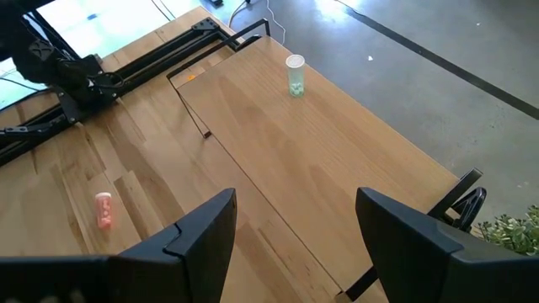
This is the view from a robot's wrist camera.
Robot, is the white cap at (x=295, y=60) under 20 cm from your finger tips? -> No
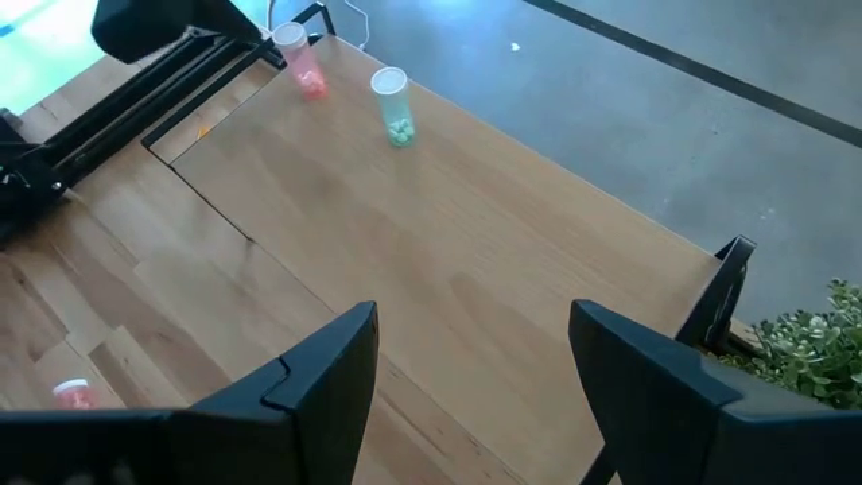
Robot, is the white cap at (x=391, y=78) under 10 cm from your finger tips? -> No
